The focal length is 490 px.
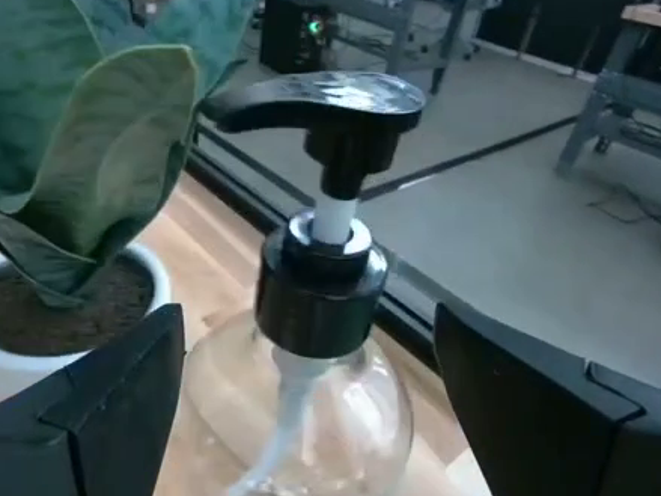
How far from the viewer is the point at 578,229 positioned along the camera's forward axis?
7.518ft

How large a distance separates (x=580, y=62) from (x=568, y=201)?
2.614 meters

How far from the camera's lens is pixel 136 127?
0.359ft

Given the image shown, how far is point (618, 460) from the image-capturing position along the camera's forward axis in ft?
0.206

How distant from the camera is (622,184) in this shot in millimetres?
2768

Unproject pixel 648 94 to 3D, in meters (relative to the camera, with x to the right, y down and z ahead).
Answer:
(1.445, -0.705, 2.403)

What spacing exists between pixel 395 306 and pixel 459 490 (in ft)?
0.397

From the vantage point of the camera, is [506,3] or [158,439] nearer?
[158,439]

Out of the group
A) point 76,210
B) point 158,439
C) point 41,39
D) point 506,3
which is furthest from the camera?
point 506,3

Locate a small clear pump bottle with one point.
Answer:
[315,377]

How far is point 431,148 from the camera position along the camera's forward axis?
9.092 feet

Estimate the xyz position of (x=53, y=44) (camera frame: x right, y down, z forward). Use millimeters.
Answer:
(-80, -59, 132)

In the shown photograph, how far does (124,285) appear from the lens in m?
0.230

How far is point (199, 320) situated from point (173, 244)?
0.084 meters

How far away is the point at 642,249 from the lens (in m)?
2.245

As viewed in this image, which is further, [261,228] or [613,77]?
[613,77]

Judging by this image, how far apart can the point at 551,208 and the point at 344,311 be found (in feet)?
8.286

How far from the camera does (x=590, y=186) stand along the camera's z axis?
2691 millimetres
